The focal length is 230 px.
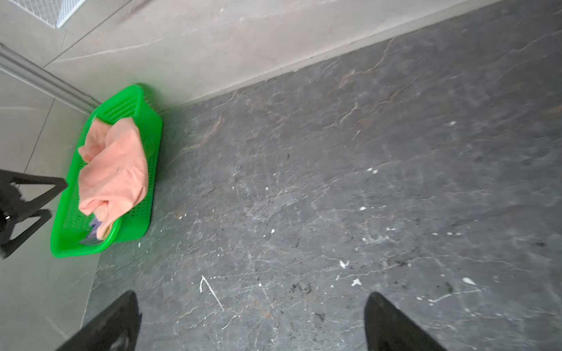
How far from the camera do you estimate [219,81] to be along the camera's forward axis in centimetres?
52.3

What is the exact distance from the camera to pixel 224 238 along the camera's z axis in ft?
1.31

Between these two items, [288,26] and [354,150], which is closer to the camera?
[354,150]

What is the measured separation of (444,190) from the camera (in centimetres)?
30.2

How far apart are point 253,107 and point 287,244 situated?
265 mm

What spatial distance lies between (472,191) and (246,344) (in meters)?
0.35

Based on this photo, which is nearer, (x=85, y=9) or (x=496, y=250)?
(x=496, y=250)

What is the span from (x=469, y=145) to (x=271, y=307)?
32.5 centimetres

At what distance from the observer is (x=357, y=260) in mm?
313

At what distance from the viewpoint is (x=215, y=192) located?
438 mm

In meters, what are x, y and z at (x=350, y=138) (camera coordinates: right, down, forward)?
(0.104, -0.053, 0.367)

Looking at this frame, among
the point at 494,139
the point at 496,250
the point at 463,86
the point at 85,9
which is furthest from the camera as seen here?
the point at 85,9

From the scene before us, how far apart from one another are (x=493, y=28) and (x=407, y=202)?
0.25 meters

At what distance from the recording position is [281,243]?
357mm

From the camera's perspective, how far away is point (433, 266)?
0.931 ft

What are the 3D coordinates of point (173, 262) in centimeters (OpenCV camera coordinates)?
(-21.2, 16.0, 42.7)

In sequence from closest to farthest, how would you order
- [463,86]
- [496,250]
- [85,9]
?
[496,250] < [463,86] < [85,9]

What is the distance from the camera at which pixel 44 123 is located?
506 mm

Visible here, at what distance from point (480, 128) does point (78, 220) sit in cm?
79.6

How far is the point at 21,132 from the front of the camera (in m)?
0.46

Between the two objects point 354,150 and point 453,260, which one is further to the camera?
point 354,150

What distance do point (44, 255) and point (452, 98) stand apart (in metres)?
0.86

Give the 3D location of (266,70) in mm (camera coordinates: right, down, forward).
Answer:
(-34, -213, 487)
